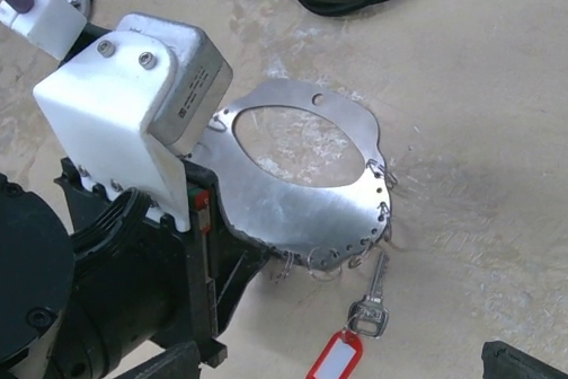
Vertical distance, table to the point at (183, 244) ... 129 mm
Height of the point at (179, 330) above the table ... 97 mm
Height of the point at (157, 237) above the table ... 130 mm
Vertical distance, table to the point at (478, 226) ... 0 mm
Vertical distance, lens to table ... 288 mm
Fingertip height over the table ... 148 mm
